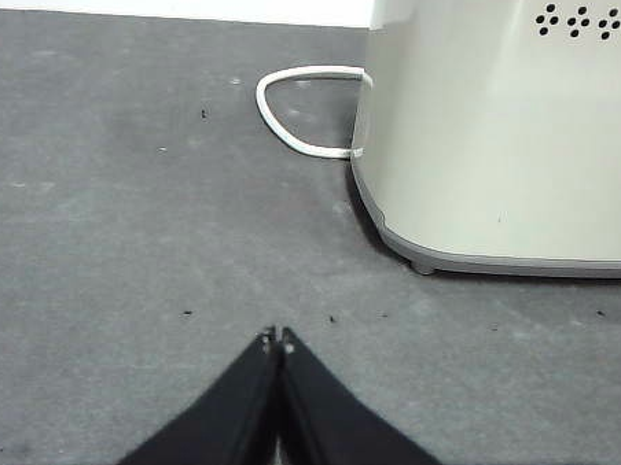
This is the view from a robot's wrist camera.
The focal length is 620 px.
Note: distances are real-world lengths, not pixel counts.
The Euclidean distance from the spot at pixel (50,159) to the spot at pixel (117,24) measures 32cm.
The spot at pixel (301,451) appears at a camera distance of 9cm.
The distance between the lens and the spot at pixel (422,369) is 30cm.
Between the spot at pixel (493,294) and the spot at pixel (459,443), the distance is 11cm.
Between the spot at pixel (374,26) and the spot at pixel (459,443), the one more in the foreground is the spot at pixel (459,443).
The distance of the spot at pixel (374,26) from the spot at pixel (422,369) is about 20cm.
